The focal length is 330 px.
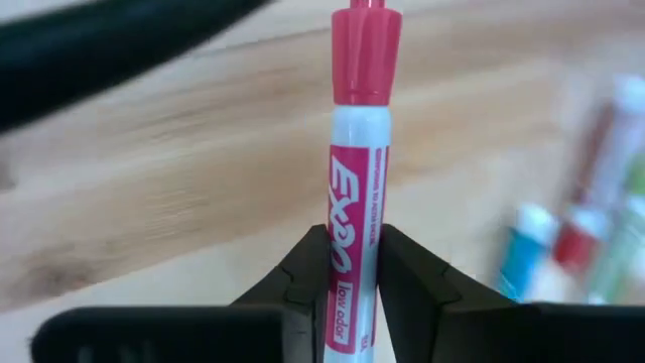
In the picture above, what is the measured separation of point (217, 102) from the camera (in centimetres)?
13.1

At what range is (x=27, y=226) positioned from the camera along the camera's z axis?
0.391ft

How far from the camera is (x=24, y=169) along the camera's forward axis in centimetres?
11.5

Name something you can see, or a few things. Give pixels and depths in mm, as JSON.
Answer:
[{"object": "pink-capped marker", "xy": [358, 151], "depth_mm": 85}]

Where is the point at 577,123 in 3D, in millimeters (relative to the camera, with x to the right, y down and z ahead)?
(157, -38, 200)

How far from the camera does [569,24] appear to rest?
18.1 centimetres

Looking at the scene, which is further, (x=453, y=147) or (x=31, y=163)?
(x=453, y=147)

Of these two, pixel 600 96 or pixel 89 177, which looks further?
pixel 600 96

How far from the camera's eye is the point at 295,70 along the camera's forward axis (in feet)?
0.454

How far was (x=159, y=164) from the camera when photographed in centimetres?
12.9

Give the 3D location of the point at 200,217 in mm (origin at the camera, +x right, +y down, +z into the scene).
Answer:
(-53, 14, 139)

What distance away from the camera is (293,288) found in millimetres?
63

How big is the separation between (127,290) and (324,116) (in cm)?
11.2

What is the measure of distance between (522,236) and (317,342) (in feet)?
0.563

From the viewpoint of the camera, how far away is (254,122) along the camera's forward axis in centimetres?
13.8

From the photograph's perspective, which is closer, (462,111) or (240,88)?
(240,88)

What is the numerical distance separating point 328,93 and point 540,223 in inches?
5.66
